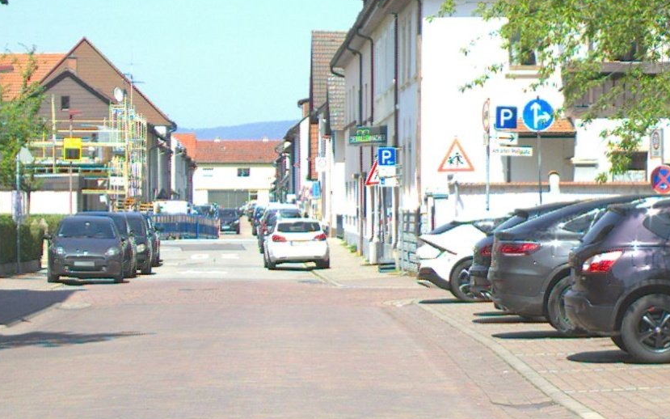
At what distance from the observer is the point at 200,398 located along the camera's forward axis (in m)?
22.7

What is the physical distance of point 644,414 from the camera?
21358 mm

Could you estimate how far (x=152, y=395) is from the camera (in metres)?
23.0

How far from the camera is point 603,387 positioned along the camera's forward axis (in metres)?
24.6

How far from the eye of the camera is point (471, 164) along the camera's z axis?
191ft

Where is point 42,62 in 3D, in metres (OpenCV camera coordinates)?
(-7.18, -3.57, 68.04)

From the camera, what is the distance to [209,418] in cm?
2008

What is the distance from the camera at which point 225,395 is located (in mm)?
22879

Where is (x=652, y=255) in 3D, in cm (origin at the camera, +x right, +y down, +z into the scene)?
(306, 44, 2663)

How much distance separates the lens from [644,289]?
26.6 m

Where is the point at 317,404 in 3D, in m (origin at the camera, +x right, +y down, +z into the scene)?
(-0.14, 1.55, 22.20)

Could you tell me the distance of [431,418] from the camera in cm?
2092
